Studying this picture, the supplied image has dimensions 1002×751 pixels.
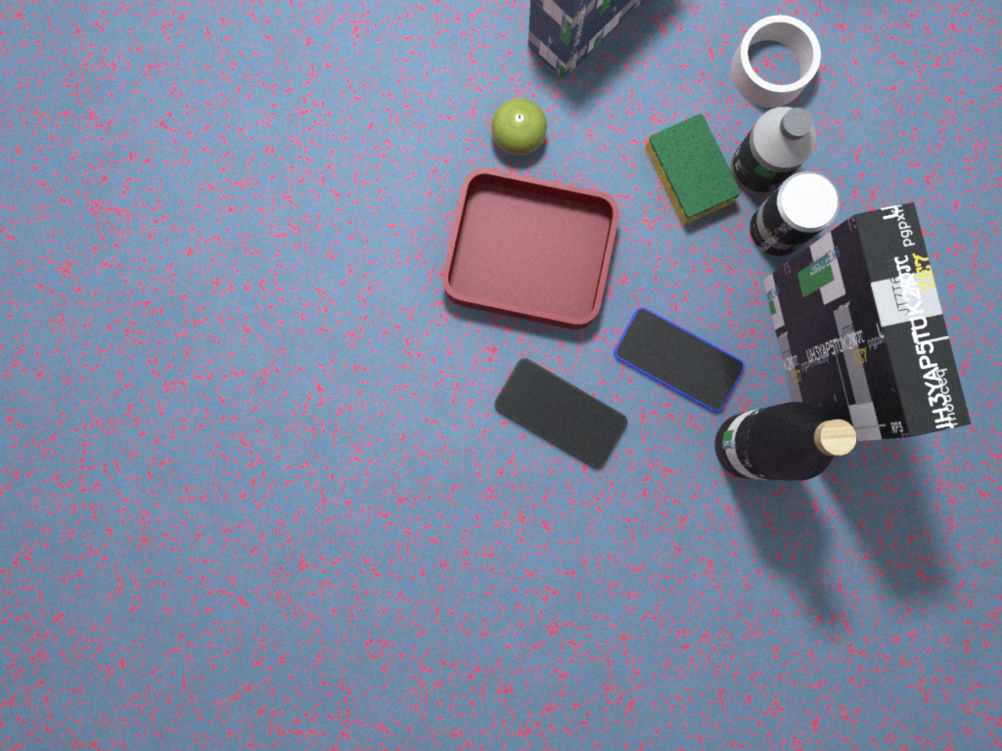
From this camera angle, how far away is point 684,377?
110.5cm

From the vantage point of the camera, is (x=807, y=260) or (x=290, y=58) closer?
(x=807, y=260)

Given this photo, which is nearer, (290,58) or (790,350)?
(790,350)

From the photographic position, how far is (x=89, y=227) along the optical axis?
1.13 meters

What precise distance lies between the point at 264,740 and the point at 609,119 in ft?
2.69

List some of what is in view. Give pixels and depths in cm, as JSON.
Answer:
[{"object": "sponge", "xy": [692, 169], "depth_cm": 109.9}, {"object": "phone", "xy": [561, 413], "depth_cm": 110.2}]

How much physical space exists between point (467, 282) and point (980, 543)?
25.99 inches

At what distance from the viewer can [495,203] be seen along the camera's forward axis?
1.13 m

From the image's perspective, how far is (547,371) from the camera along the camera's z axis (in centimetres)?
110.7

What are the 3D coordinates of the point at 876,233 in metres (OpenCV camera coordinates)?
(0.325, -0.123, 0.831)

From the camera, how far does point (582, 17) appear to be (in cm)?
101.4

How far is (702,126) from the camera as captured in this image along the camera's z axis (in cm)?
110.4

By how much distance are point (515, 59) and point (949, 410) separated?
2.106 feet

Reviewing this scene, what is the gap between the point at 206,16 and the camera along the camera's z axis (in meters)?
1.16

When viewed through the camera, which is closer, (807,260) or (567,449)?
(807,260)

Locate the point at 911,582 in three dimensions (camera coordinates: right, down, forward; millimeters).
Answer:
(467, 235, 1091)

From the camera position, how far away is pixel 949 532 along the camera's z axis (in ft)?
3.60

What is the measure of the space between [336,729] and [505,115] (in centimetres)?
71.7
